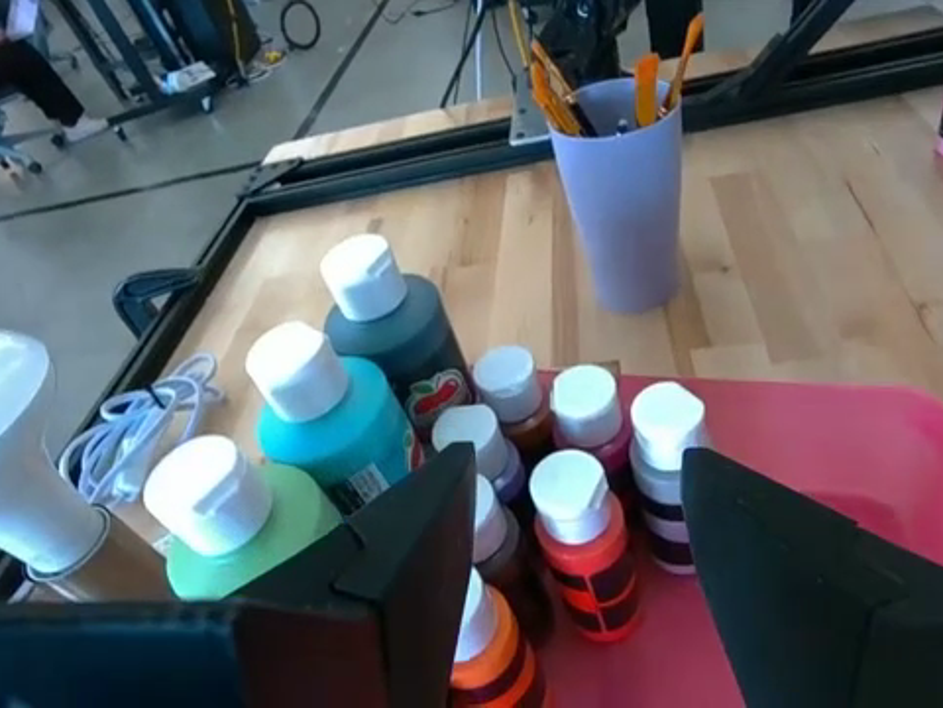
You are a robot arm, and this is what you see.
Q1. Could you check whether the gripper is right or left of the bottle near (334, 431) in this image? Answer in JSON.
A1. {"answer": "right"}

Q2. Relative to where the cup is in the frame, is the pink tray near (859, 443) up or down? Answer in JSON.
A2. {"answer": "down"}

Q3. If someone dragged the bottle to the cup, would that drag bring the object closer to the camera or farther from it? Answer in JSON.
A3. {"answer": "farther"}

